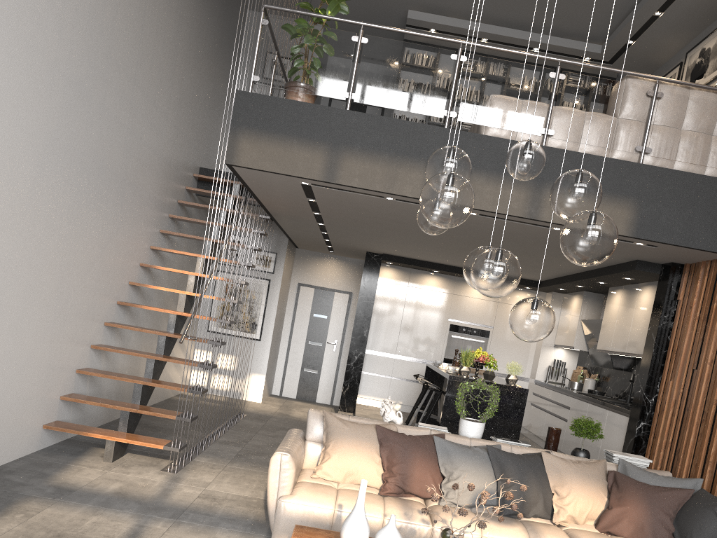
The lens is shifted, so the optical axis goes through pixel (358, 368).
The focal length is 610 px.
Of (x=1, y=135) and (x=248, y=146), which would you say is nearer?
(x=1, y=135)

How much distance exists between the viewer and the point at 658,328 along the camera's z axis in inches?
234

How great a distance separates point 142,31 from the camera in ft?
19.1

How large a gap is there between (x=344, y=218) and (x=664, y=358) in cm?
358

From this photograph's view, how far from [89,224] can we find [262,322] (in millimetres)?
4419

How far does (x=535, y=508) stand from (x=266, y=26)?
14.4 ft

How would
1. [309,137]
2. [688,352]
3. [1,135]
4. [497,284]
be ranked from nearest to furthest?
[497,284] → [1,135] → [309,137] → [688,352]

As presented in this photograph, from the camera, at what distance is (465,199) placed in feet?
8.39

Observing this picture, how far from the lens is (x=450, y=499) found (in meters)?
4.35

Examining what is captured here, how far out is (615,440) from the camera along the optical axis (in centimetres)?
649

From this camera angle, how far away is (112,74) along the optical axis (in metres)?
5.36

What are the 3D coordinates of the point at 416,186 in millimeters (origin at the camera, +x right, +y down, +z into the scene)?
(479, -1509, 5079)

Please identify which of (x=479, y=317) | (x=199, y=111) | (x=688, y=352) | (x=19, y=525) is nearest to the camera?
(x=19, y=525)

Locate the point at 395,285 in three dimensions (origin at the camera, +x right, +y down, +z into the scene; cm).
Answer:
(60, -134, 984)

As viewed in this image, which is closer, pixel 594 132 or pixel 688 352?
pixel 594 132

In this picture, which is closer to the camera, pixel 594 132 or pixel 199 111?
pixel 594 132

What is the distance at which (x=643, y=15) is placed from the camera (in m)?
7.34

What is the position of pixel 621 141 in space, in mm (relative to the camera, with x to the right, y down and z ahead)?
(2200, -1904, 5127)

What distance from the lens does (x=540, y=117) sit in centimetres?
511

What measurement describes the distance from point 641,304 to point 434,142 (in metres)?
3.31

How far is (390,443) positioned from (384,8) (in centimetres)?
698

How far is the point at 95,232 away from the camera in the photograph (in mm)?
5575

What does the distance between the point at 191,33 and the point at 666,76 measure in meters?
6.15
